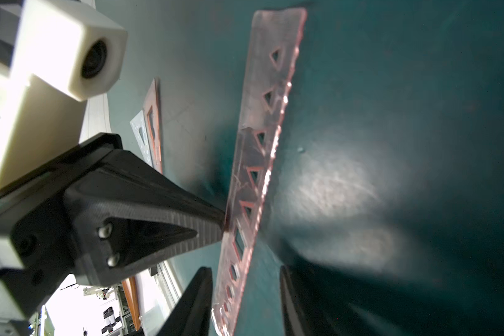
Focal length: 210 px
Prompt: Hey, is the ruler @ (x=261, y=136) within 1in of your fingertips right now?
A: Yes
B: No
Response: B

